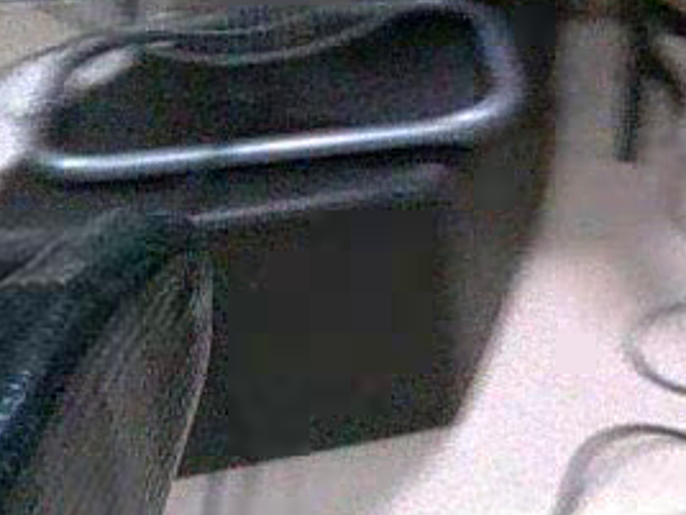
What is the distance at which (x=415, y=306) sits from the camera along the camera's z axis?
0.93 meters

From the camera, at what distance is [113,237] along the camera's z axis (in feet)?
0.30

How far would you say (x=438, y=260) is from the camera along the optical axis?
35.10 inches

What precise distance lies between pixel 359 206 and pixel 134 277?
2.534 feet

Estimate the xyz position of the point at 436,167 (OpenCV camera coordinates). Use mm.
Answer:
(78, -74, 854)

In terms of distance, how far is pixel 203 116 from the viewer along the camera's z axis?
91.2cm

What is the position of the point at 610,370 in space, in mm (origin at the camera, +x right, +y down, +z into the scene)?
(280, 118, 1076)

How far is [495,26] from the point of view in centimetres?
95.6

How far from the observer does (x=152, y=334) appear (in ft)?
0.29

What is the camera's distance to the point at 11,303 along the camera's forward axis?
7.7cm

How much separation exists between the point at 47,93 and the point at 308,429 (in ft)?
1.29

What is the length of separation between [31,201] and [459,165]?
351 mm

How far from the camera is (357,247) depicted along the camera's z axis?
879 millimetres

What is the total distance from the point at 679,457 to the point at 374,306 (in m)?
0.34

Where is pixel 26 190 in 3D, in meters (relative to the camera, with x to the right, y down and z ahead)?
(-0.258, -0.057, 0.893)

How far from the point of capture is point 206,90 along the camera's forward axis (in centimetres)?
93.7
